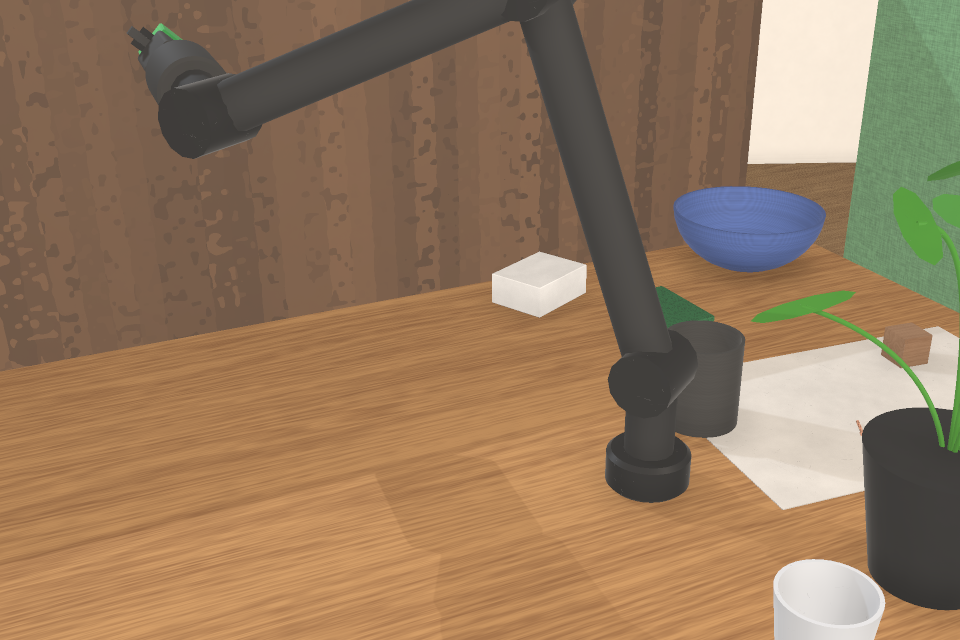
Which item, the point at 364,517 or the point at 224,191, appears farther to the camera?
the point at 224,191

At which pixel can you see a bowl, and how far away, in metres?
(748,218), 1.516 metres

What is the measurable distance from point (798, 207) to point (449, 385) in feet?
2.002

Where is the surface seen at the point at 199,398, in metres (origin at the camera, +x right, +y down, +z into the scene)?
(-0.289, 0.081, 1.127)

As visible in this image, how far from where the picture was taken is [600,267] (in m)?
0.897

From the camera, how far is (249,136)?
0.904 m

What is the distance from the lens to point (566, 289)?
4.356 feet

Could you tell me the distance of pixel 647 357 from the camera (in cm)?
89.6

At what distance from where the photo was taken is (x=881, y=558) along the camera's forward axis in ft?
2.714

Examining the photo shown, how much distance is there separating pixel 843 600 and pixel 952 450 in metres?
0.161

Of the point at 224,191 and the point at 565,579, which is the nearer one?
the point at 565,579

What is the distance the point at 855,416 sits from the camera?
1076 millimetres

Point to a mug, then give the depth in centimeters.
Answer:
[712, 380], 101.7 centimeters

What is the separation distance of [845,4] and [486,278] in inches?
113.58

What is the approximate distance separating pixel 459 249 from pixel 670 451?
0.609 meters

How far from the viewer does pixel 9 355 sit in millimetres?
1287

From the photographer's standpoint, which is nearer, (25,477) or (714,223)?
(25,477)

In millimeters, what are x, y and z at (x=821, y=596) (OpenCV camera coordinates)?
(228, 185, 730)

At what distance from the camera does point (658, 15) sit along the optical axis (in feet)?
4.844
